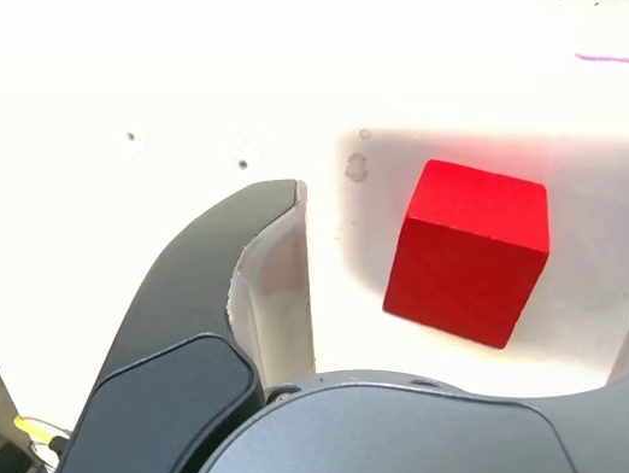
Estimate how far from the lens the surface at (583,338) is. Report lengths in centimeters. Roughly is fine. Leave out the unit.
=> 19
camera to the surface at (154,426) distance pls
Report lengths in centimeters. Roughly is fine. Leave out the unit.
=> 6
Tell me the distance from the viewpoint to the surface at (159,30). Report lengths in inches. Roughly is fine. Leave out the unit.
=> 7
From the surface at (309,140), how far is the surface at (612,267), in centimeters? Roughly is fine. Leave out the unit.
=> 12
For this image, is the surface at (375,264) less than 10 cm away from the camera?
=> no
